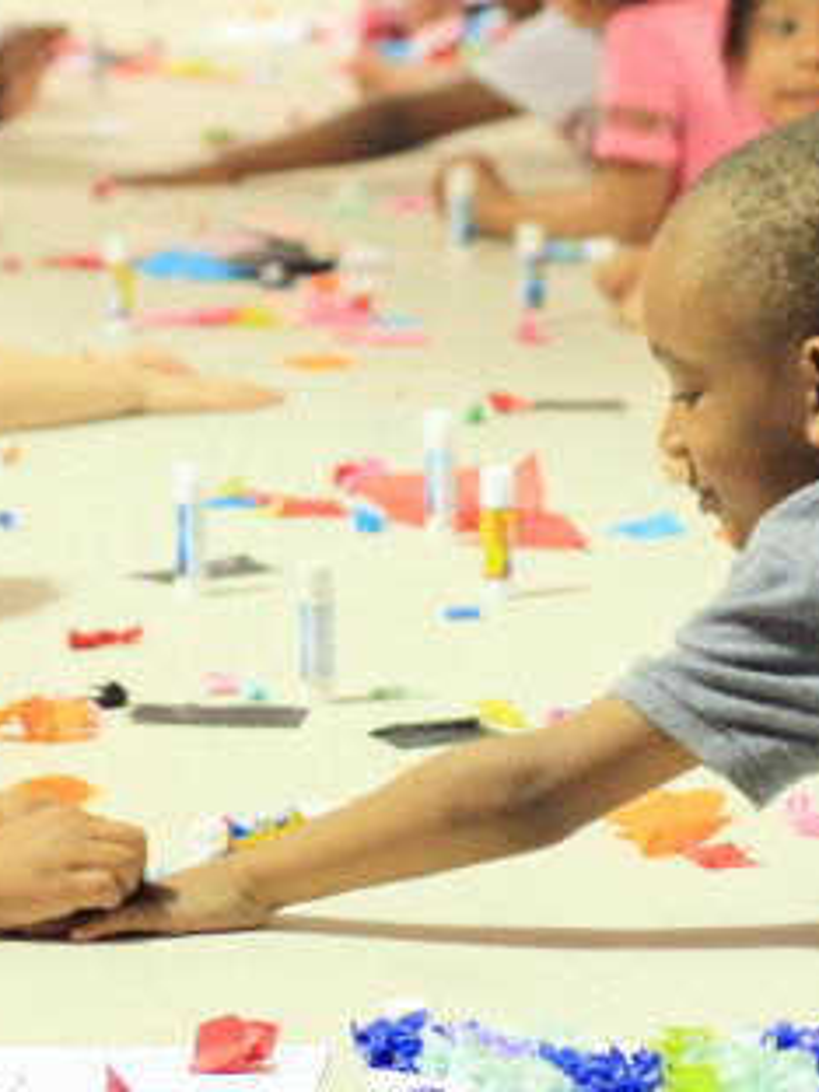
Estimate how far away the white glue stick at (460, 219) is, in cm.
399.0
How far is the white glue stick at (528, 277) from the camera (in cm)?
345.1
